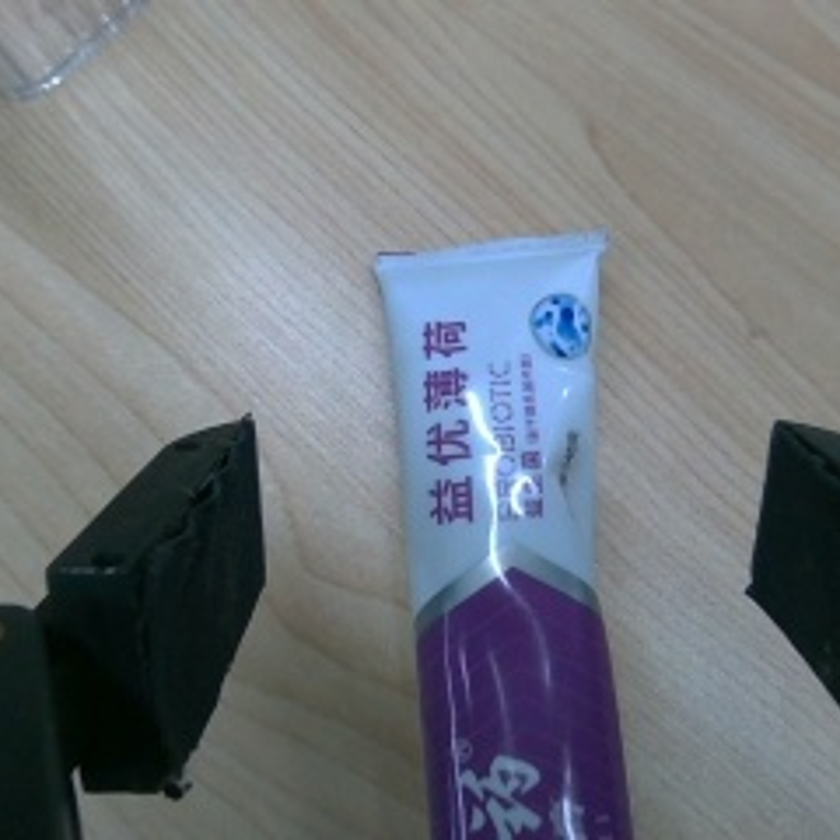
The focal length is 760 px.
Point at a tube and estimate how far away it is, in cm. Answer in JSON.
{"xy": [491, 306], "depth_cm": 14.4}
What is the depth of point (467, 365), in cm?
14.0
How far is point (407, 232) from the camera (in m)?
0.162
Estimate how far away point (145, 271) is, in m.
0.157
